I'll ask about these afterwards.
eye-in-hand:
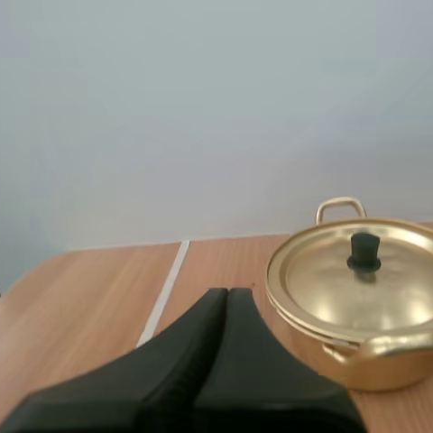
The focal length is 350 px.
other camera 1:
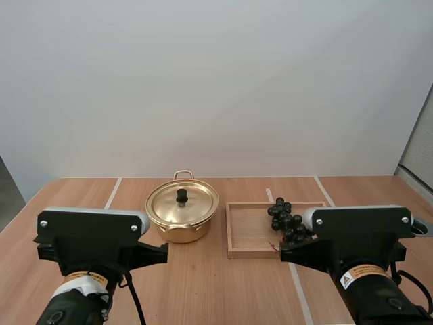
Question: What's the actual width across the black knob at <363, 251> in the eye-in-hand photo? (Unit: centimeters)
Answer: 2 cm

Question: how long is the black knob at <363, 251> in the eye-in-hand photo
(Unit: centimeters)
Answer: 3 cm

